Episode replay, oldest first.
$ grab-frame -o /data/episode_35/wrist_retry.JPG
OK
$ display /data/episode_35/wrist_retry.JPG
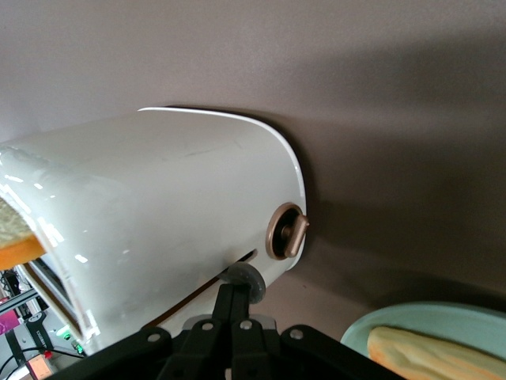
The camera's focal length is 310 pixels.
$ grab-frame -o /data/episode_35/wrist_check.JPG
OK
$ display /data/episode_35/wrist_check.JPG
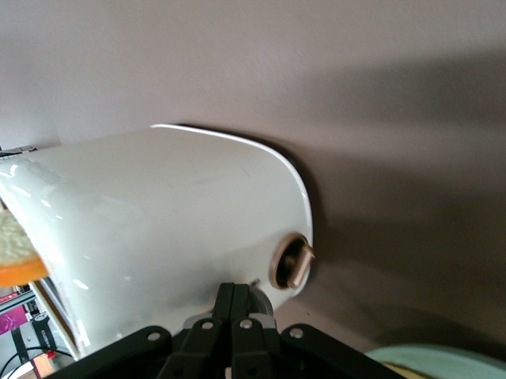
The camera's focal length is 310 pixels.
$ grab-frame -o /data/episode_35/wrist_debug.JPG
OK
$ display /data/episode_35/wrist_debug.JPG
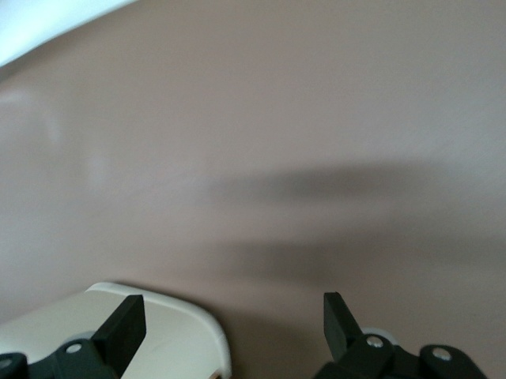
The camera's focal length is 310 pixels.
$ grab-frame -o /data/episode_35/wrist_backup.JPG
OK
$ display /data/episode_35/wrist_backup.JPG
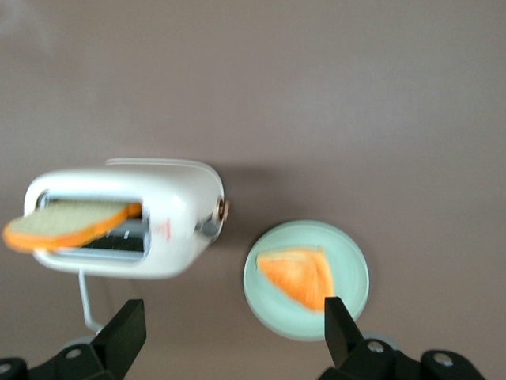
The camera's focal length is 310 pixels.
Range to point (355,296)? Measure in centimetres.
49.3
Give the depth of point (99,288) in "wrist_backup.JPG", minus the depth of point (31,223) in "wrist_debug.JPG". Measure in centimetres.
8.2
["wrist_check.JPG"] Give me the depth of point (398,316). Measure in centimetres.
20.8
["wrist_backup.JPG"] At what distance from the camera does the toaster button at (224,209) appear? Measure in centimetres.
46.4
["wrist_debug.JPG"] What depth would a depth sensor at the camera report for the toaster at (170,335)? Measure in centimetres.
29.2
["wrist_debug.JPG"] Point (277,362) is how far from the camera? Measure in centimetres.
31.0
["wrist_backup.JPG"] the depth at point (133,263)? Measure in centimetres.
37.2
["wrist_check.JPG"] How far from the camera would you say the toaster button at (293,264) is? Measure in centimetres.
19.9
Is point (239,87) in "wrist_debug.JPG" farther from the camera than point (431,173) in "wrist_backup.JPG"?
no
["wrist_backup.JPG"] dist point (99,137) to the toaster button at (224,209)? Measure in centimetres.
25.7
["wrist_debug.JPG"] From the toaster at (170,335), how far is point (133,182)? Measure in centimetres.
19.2
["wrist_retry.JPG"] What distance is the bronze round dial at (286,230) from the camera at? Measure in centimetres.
20.2
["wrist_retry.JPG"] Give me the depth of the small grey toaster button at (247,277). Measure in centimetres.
15.4
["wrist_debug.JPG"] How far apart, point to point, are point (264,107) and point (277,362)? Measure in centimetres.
26.2
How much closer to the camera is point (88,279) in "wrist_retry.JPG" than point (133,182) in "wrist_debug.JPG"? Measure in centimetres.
25.9
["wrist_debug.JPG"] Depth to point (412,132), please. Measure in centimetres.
25.1
